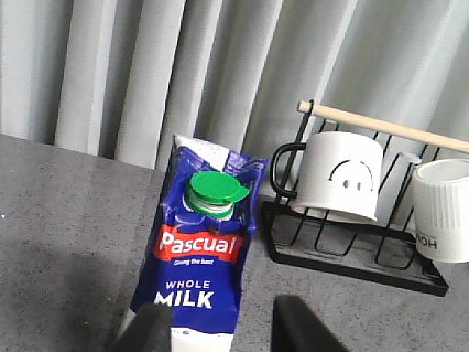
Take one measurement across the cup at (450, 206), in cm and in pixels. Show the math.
True size ≈ 11.8 cm
Edges: (447, 159), (454, 261)
Apparent size = √((454 - 447)² + (261 - 159)²) = 102 px
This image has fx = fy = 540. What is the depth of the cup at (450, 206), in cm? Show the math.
Depth = focal length × true size / apparent size = 540 × 11.8 / 102 = 62.5 cm
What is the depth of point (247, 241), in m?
0.316
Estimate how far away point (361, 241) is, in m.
0.737
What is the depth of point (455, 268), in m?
0.761
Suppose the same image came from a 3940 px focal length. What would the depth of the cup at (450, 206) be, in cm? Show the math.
Depth = focal length × true size / apparent size = 3940 × 11.8 / 102 = 455.8 cm
